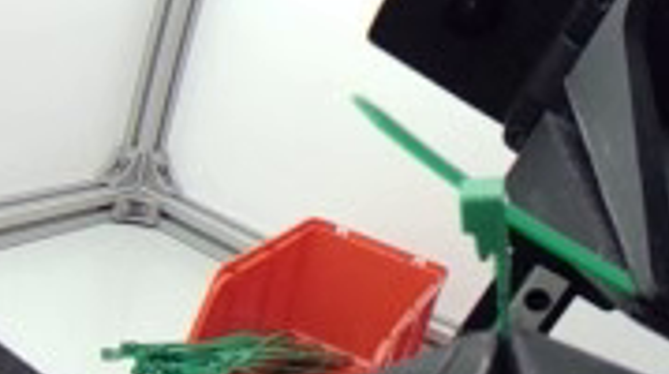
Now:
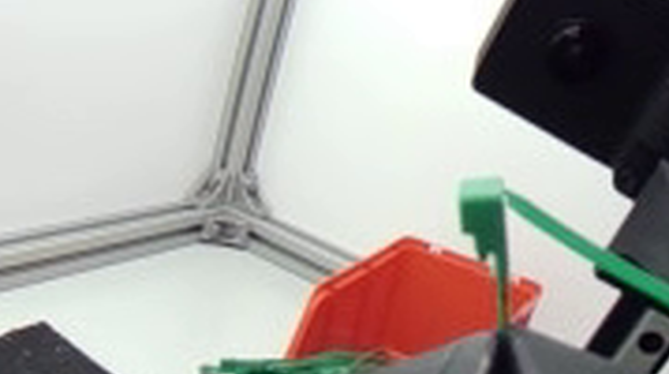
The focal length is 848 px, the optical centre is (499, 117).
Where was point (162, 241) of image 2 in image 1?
[70, 220]
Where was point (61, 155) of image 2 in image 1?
out of view
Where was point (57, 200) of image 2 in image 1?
out of view
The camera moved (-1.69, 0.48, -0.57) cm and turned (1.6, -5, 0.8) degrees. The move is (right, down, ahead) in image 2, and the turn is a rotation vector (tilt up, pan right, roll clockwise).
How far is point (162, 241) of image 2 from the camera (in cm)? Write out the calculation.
Match in image 1: (70, 220)
Lens distortion: too large to triangulate
Depth by eye ≈ 89.2 cm
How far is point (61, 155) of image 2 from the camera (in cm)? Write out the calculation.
Match in image 1: out of view, so can't triangulate
Depth by eye ≈ 76.2 cm
